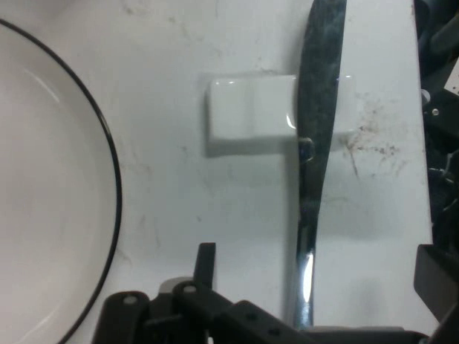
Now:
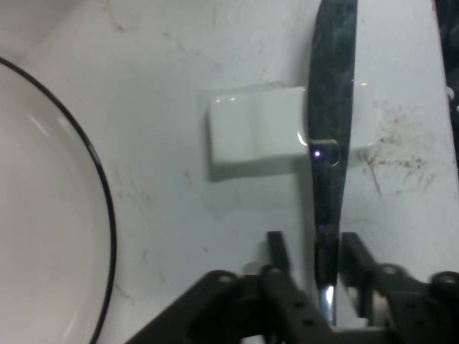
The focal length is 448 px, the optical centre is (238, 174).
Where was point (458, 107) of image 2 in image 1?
[434, 110]
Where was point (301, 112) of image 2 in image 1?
[292, 98]
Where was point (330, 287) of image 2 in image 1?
[309, 256]
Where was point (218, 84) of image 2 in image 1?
[217, 69]
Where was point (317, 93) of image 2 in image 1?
[307, 81]
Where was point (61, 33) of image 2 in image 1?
[73, 12]
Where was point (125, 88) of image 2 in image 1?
[131, 67]
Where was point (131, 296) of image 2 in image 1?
[129, 259]
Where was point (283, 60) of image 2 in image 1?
[277, 51]
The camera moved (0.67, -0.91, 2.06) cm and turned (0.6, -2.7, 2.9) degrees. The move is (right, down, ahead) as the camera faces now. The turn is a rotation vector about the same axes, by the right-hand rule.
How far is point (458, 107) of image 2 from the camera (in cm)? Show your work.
In image 1: (434, 110)
Lens distortion: small
With the camera's turn undone = (434, 110) rotated by (-0.6, 2.7, -2.9) degrees = (456, 103)
Parallax in y = 103 - 107 = -4 px, too small to triangulate
Estimated depth ≈ 48.1 cm
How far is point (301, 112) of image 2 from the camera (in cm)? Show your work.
In image 1: (292, 98)
Lens distortion: small
With the camera's turn undone = (292, 98) rotated by (-0.6, 2.7, -2.9) degrees = (310, 99)
Parallax in y = 99 - 112 = -13 px
Pixels from centre = 99 - 174 = -75 px
Depth = (focal length * move down - pixels from centre * move ahead) / parallax = (448 * (-0.91) - (-75) * 2.06) / (-13) = (-407.68 - (-154.5)) / (-13) = -253.18 / (-13) = 19.5 cm
